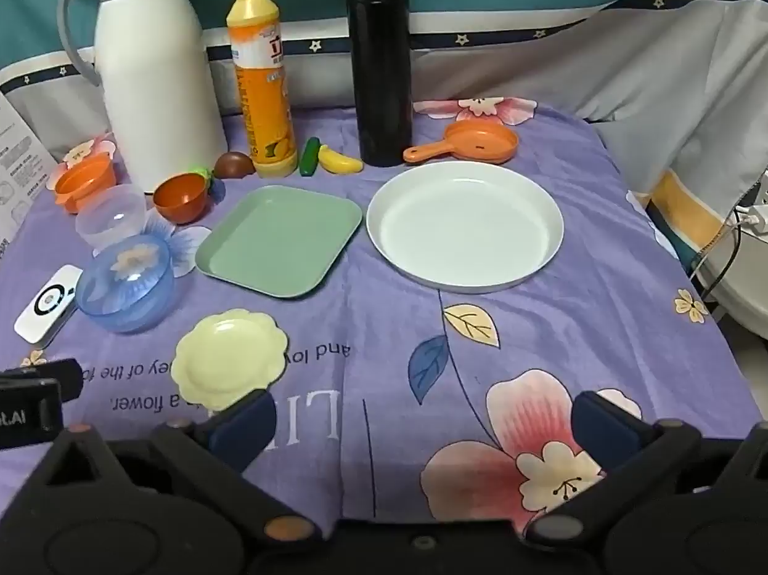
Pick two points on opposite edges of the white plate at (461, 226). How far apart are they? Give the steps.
Actual span ≈ 18.8 cm
Opposite edges: (368, 207), (559, 245)
Span in the image = √((559 - 368)² + (245 - 207)²) = 195 px
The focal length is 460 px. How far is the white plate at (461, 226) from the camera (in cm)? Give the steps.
Distance = focal length · actual span / span in the image = 460 · 18.8 / 195 = 44.3 cm
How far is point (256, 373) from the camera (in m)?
0.328
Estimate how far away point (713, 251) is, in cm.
50.1
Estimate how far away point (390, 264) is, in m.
0.405
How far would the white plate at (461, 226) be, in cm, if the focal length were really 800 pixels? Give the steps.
Distance = focal length · actual span / span in the image = 800 · 18.8 / 195 = 77.1 cm
